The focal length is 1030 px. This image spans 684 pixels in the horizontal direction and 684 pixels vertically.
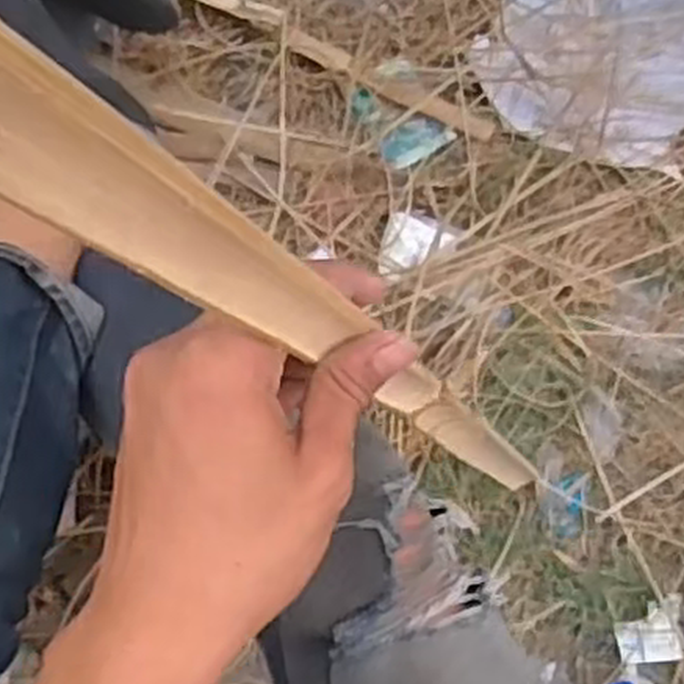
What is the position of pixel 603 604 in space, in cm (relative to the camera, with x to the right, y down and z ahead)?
(19.8, 19.9, 75.8)

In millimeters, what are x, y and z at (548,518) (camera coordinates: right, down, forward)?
(162, 139, 787)

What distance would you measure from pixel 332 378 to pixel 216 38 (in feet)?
2.046

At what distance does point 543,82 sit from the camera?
85.4 cm

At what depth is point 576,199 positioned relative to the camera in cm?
86.1

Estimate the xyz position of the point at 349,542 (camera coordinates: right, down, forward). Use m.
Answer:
(0.004, 0.098, 0.495)

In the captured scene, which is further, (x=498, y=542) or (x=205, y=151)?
(x=205, y=151)

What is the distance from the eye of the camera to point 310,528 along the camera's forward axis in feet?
1.061

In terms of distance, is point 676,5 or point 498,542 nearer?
point 498,542

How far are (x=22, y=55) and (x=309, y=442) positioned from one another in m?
0.192

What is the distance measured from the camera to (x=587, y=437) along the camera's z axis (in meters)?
0.788

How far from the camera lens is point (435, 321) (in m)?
0.820

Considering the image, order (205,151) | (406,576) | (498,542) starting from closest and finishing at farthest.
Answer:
(406,576), (498,542), (205,151)

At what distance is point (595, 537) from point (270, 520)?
1.717 feet

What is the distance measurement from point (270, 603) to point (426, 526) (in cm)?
21.3

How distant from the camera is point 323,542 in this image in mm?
328

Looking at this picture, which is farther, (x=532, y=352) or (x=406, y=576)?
(x=532, y=352)

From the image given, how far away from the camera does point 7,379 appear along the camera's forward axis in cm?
62.3

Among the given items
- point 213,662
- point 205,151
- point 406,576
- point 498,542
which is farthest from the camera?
point 205,151

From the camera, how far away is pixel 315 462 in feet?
1.079

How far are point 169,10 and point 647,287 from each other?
17.03 inches

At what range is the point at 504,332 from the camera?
32.27 inches

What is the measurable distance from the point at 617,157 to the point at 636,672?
40.9cm
